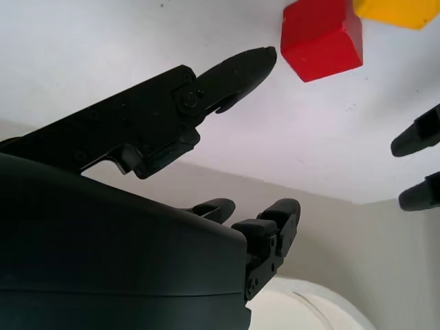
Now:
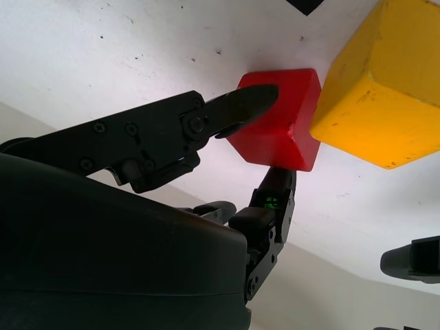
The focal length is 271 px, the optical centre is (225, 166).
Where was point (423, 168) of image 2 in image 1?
[416, 33]
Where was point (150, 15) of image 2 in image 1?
out of view
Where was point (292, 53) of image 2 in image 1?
out of view
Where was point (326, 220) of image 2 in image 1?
[327, 130]
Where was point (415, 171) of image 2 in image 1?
[409, 39]
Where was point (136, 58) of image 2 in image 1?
out of view
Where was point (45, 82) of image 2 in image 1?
[41, 52]
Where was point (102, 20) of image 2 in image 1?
out of view
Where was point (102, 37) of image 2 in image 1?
out of view
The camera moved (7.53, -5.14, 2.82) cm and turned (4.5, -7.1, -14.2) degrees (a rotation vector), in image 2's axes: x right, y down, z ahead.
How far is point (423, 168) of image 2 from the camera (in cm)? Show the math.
Same point in image 1: (416, 33)
Lens distortion: small
Corrected for the turn = (416, 33) rotated by (-4.5, 7.1, 14.2) degrees = (492, 104)
Disparity in x = 492 − 423 = 69 px
Pixels from centre = 492 − 225 = 267 px
Depth = (focal length × move right − pixels from centre × move ahead) / disparity = (271 × 7.53 − 267 × 2.82) / 69 = (2040.63 − 752.94) / 69 = 1287.69 / 69 = 18.7 cm
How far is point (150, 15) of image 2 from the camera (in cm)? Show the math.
Same point in image 1: out of view, so can't triangulate
Estimated depth ≈ 15.6 cm
